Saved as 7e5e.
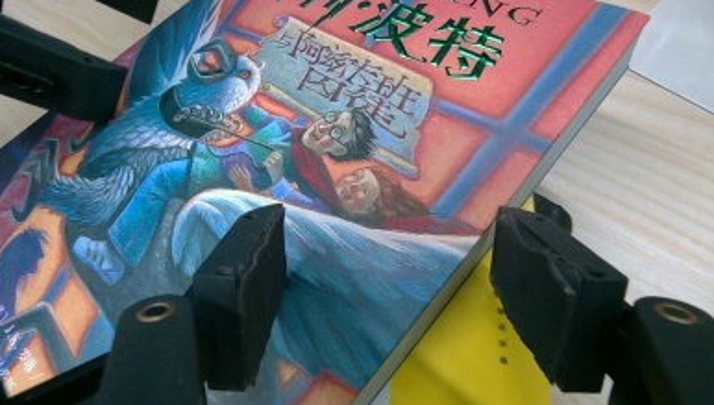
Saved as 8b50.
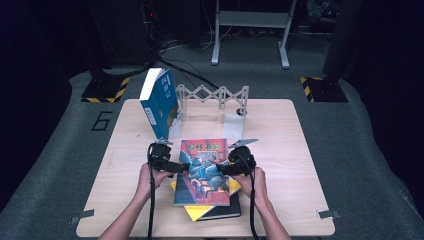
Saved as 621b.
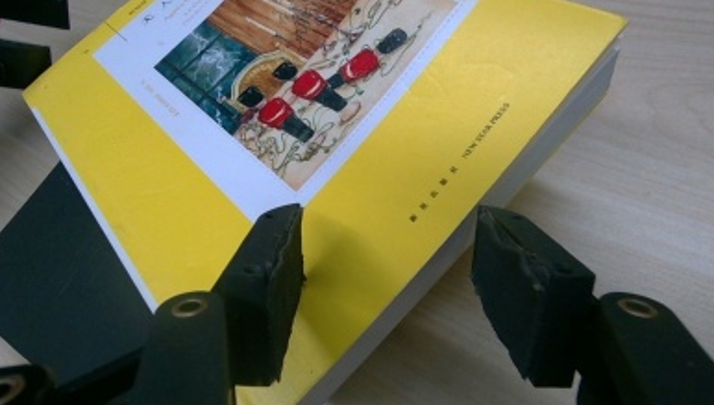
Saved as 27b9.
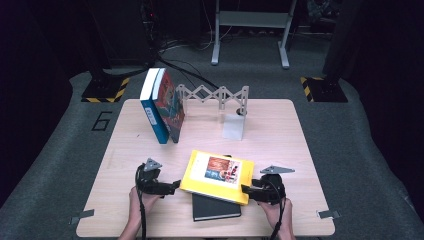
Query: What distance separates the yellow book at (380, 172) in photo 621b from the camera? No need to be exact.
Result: 11 centimeters
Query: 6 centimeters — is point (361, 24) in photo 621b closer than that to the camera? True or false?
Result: false
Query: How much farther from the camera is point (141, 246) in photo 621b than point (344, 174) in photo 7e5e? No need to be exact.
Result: 3 centimeters
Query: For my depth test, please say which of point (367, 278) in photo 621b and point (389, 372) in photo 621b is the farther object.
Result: point (389, 372) in photo 621b
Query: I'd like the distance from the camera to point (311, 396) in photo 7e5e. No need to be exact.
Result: 8 centimeters
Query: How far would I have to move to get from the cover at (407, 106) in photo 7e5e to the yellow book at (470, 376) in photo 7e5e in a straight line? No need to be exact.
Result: 7 centimeters
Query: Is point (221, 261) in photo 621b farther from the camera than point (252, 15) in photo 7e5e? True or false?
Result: false
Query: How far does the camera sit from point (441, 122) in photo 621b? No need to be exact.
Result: 11 centimeters
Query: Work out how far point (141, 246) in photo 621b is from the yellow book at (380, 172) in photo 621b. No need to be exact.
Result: 8 centimeters
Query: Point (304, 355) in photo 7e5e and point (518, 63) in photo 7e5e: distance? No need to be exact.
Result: 9 centimeters
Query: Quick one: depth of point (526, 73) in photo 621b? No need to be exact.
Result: 10 centimeters
